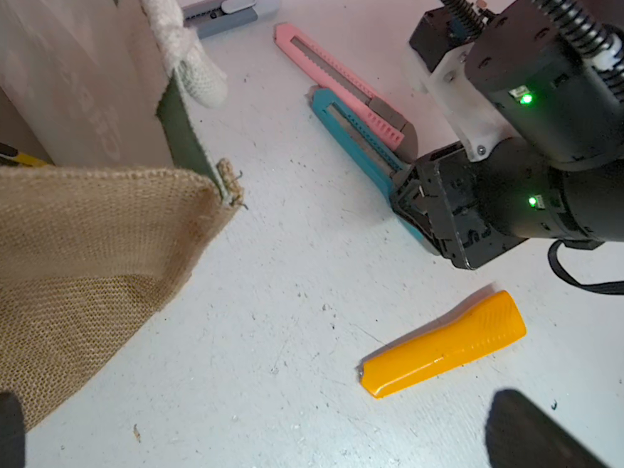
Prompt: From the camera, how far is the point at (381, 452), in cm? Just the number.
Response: 36.1

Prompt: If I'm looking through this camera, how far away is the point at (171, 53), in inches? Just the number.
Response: 4.9

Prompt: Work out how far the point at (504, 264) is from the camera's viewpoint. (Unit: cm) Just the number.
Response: 43.3

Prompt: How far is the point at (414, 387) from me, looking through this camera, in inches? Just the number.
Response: 14.9

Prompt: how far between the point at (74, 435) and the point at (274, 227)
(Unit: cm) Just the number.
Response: 18.0

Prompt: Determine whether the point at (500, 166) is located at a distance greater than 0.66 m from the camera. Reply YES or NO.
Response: NO

